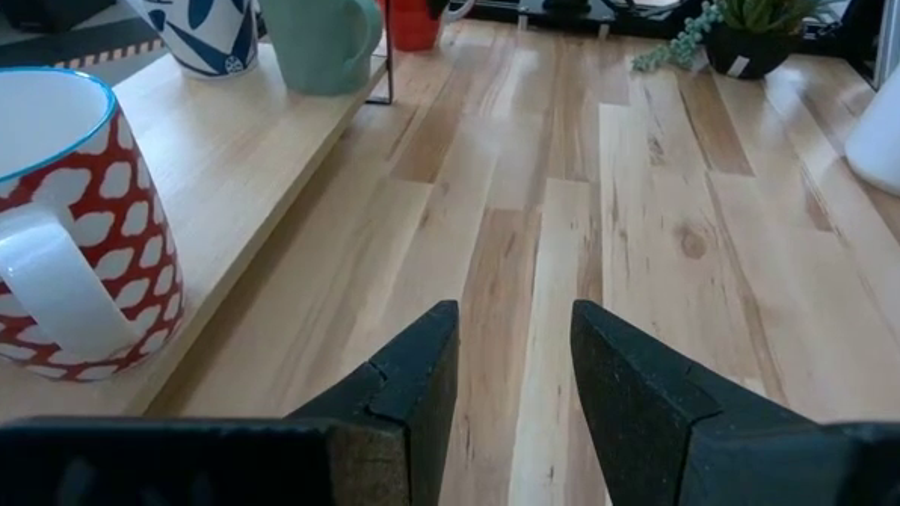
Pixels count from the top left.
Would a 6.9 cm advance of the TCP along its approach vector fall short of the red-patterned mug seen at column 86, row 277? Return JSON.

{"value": false}

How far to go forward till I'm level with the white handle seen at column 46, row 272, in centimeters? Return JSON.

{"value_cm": 2.9}

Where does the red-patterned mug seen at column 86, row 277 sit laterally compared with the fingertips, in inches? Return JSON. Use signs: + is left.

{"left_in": 5.0}

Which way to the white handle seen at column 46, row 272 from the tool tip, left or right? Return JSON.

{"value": "left"}

